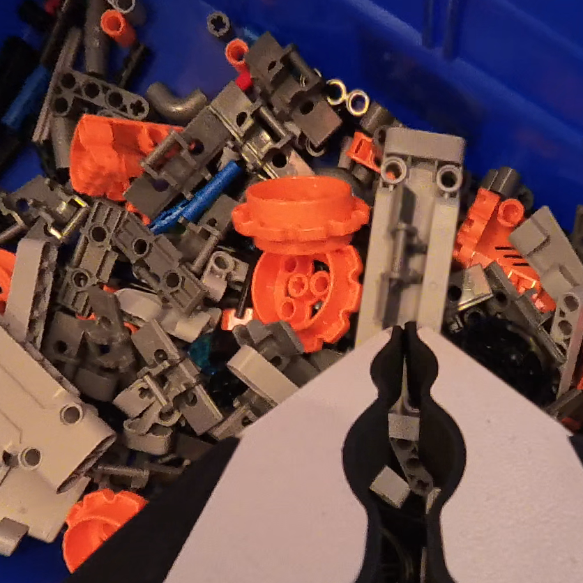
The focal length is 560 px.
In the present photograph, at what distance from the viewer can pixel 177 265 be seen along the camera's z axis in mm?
187

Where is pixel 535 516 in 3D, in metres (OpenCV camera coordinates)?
(0.034, 0.032, 0.070)

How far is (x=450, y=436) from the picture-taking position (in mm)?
92

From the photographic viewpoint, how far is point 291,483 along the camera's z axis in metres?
0.084

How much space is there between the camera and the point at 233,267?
0.189 m

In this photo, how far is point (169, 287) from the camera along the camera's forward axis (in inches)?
7.40

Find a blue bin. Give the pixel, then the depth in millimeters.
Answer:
(572,67), 116 millimeters

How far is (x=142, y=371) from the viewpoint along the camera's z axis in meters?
0.192

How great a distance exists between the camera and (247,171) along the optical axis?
197 mm

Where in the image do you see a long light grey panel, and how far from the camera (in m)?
[415, 226], 0.170 m

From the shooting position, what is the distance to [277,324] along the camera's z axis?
0.562 feet
